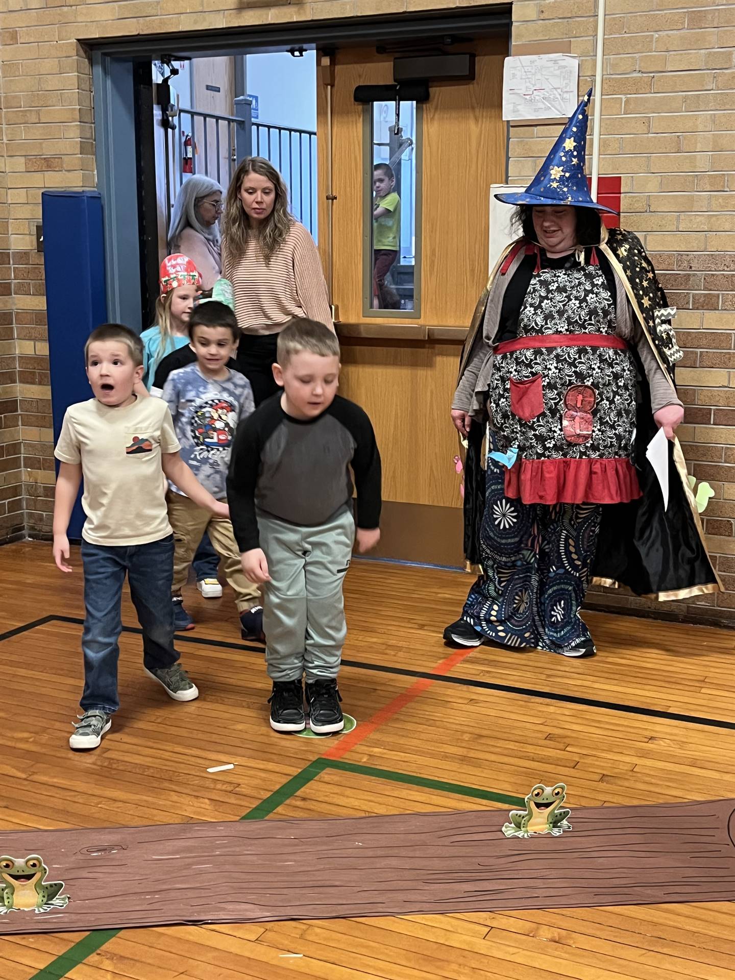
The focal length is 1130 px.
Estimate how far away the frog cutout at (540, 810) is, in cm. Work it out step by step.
Edge pixels: (501, 828), (571, 828)
Real size ≈ 15.3 cm
Apparent size = 571 - 501 = 70 px
Depth = focal length × real size / apparent size = 1130 × 15.3 / 70 = 247.0 cm
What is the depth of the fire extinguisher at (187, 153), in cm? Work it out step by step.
Edge pixels: (187, 133), (187, 174)
Real size ≈ 23.2 cm
Apparent size = 174 - 133 = 41 px
Depth = focal length × real size / apparent size = 1130 × 23.2 / 41 = 639.4 cm
